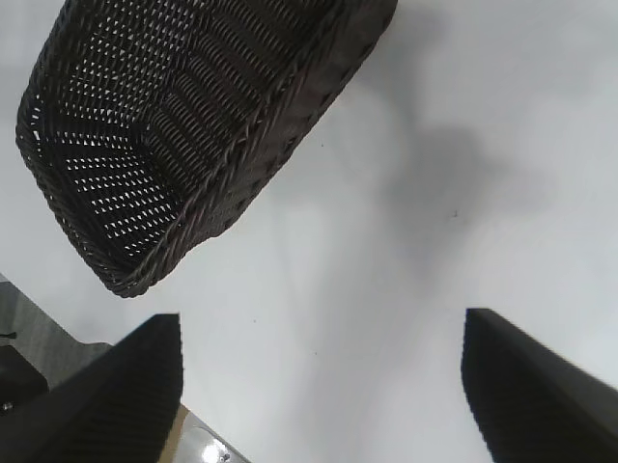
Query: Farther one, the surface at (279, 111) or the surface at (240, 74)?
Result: the surface at (240, 74)
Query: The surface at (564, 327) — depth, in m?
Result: approximately 0.266 m
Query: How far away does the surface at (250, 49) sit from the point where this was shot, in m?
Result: approximately 0.370 m
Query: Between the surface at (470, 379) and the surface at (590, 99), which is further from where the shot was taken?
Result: the surface at (590, 99)
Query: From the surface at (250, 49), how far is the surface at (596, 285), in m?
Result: approximately 0.275 m
